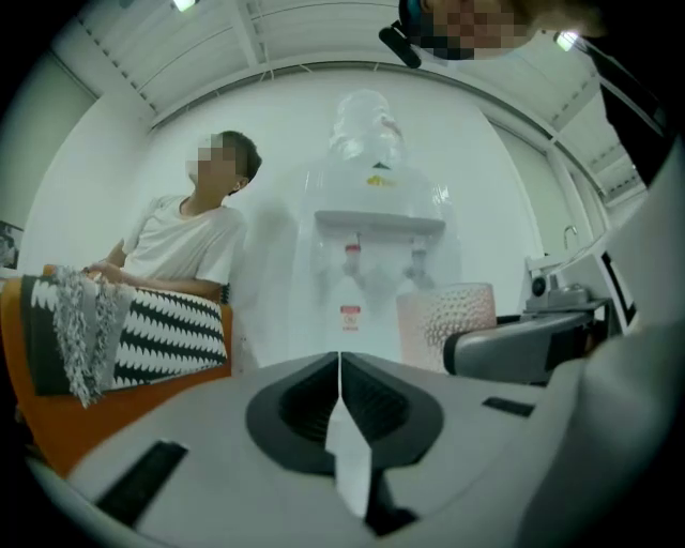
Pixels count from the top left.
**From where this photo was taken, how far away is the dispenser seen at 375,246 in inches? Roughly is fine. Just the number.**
11

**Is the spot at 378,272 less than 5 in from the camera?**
No

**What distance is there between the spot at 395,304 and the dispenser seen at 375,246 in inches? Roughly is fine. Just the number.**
4

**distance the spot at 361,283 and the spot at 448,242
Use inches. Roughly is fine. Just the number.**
7

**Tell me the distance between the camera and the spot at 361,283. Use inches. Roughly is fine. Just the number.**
11

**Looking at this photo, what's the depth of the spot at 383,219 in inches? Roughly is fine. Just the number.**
11

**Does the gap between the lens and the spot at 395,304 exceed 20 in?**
No

